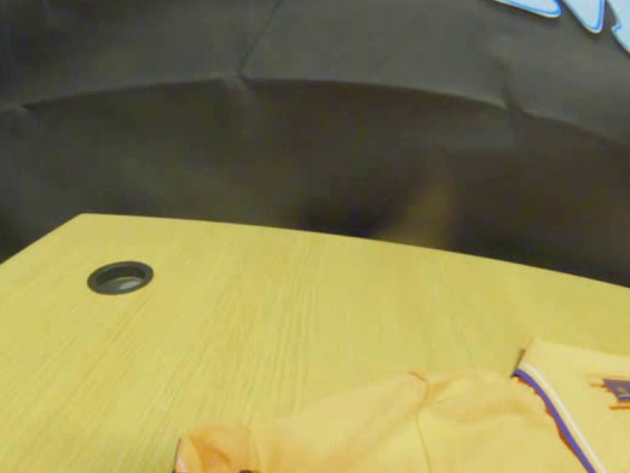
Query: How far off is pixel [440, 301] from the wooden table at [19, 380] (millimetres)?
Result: ~305 millimetres
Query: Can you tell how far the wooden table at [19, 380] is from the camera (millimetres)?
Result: ~157 millimetres
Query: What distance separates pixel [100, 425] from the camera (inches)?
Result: ~6 inches
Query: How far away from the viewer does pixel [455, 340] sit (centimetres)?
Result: ~25 centimetres
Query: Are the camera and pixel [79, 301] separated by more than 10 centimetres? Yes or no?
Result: yes
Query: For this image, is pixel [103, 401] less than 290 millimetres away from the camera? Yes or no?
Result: yes
